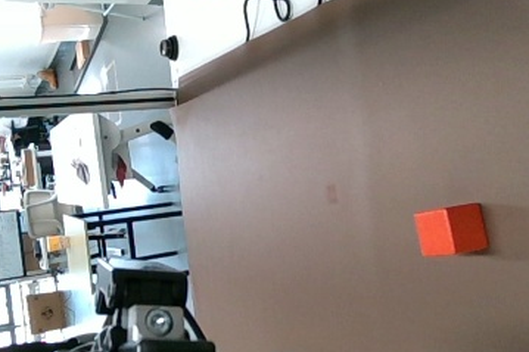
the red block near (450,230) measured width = 65 millimetres
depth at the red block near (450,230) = 584 millimetres
